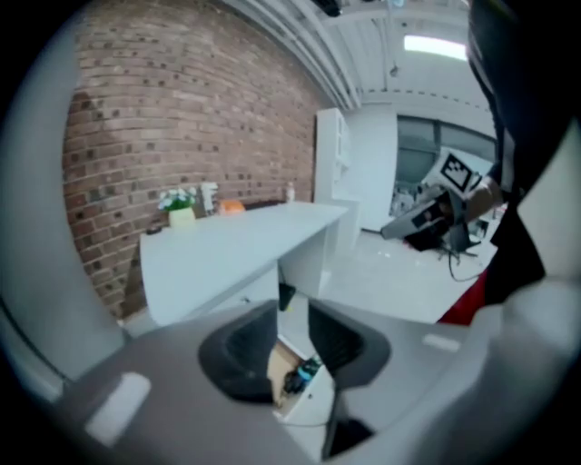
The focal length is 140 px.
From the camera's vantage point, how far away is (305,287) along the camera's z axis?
1.09 m

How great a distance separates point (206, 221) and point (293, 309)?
847 mm

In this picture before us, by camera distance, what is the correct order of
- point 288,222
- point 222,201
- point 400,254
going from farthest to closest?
point 400,254
point 222,201
point 288,222

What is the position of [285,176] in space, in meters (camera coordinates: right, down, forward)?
(-0.059, -0.553, 1.275)

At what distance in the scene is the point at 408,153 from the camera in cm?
191.7

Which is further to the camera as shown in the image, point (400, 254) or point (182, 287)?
point (400, 254)

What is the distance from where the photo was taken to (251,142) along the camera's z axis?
85.6cm

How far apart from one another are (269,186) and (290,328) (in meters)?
1.09

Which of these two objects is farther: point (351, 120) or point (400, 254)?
point (351, 120)

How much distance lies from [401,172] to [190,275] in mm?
3242

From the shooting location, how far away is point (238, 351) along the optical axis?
0.07 m

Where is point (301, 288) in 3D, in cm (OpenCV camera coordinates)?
(8.7, 46.7, 110.9)

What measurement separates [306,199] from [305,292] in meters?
1.12

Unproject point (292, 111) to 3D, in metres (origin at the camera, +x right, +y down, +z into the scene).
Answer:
(0.012, -1.232, 1.110)

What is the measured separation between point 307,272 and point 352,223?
921 mm

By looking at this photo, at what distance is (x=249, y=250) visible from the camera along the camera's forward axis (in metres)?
0.36

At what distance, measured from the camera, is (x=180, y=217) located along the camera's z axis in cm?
53.3

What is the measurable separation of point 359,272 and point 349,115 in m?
2.86

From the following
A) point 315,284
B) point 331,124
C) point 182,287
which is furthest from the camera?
point 331,124

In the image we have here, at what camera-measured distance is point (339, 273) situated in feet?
4.53

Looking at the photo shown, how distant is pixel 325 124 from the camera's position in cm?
142.3

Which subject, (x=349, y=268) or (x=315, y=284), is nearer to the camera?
(x=315, y=284)

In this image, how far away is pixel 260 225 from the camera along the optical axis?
1.888 feet
